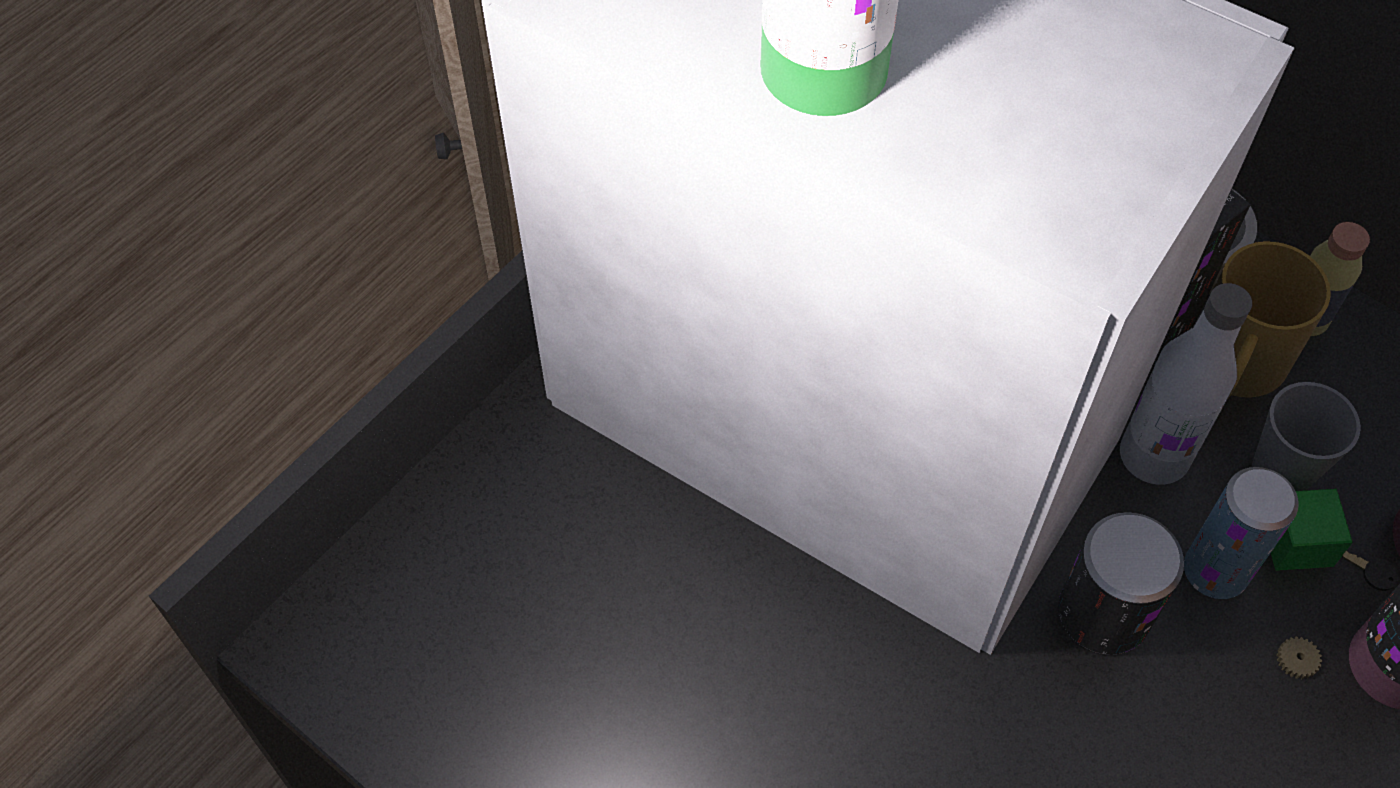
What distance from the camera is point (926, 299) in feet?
3.162

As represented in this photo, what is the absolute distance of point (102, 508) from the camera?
6.904 feet

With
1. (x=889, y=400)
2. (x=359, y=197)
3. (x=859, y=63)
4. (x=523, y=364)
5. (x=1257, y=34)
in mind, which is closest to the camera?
(x=859, y=63)

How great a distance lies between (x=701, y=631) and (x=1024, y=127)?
0.529m

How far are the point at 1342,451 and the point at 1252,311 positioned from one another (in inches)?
7.81

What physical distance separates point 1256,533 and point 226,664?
797mm

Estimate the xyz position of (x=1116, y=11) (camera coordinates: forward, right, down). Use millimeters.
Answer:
(992, 253, -232)

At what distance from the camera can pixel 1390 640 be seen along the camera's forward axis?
3.985ft

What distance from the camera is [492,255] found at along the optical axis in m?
1.788

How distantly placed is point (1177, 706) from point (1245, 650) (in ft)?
0.250

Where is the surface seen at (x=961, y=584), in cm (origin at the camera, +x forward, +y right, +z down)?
(121.9, 19.5, 14.2)

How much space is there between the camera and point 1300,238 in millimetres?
1993

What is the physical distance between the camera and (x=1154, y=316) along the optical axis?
1.052 metres

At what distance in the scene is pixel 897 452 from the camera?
44.22 inches

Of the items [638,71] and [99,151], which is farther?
[99,151]

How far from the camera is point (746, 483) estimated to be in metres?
1.302

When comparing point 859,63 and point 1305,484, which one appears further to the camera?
point 1305,484
